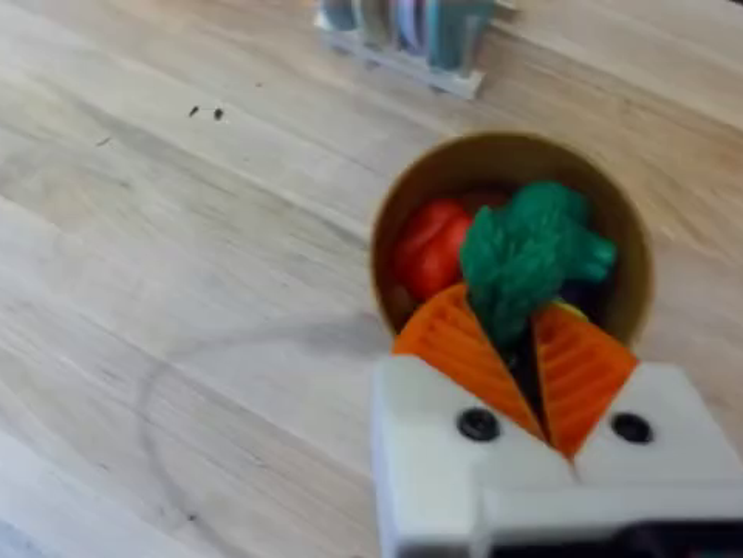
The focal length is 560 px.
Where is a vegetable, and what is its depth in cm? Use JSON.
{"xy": [431, 241], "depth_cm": 32.1}
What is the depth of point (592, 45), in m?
0.40
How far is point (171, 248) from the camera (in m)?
0.40
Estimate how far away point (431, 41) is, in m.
0.33
